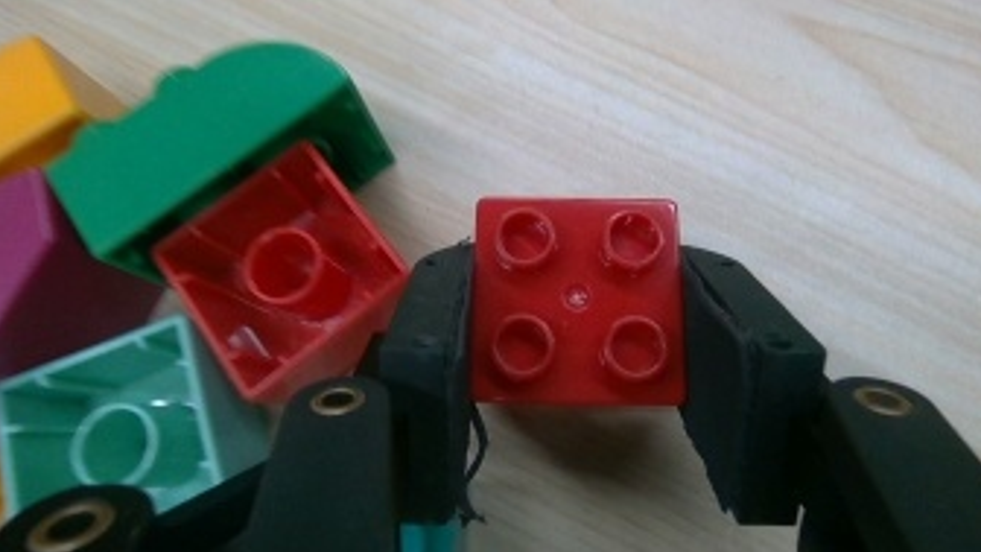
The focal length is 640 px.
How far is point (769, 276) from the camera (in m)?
0.12
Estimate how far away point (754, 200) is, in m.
0.13
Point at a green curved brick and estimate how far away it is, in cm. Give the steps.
Position in the image: (153, 165)
Endpoints: (74, 218), (355, 88)
Span in pixels = sqrt((355 - 74)^2 + (218 - 88)^2) = 310 px
Actual span: about 4.9 cm
Depth = focal length * actual span / span in pixels = 640 * 4.9 / 310 = 10.1 cm
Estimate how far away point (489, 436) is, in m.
0.12
